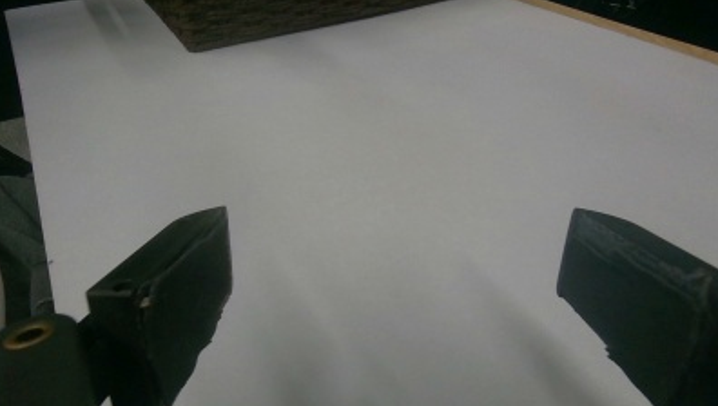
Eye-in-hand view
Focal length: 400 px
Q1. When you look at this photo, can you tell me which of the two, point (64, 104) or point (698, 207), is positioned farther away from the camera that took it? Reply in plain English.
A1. Of the two, point (64, 104) and point (698, 207), the farther is point (64, 104).

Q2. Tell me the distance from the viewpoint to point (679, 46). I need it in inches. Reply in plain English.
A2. In this image, the depth of point (679, 46) is roughly 14.7 inches.

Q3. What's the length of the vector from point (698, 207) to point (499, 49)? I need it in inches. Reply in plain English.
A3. In the real scene, point (698, 207) and point (499, 49) are separated by 8.4 inches, point to point.

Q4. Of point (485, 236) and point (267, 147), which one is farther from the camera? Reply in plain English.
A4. Seen from the camera, of point (267, 147) and point (485, 236) the further one is point (267, 147).

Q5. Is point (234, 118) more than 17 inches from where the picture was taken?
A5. No

